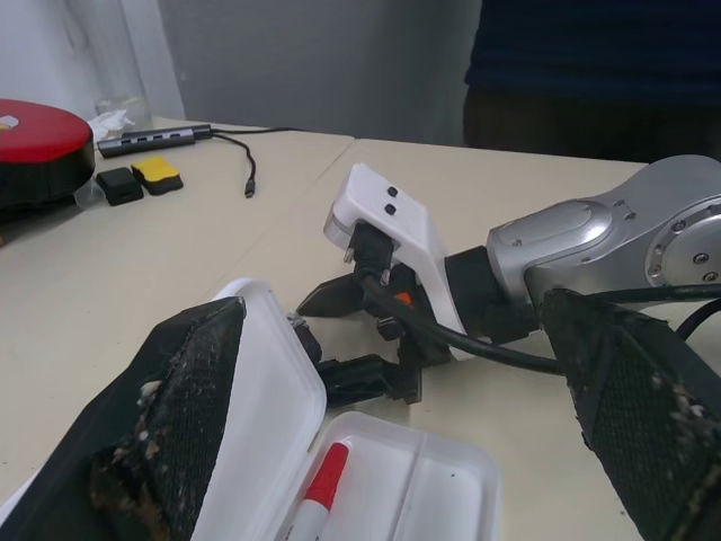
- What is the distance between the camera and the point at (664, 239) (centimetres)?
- I'd say 19 cm.
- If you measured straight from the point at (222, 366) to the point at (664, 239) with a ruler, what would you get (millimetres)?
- 191 mm or so.
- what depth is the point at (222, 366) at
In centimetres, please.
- The point at (222, 366) sits about 9 cm away.
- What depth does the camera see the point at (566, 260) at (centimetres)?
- The camera is 21 cm from the point at (566, 260).
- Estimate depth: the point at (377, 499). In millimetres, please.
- Somewhere near 213 mm.
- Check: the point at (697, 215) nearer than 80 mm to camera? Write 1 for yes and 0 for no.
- 0
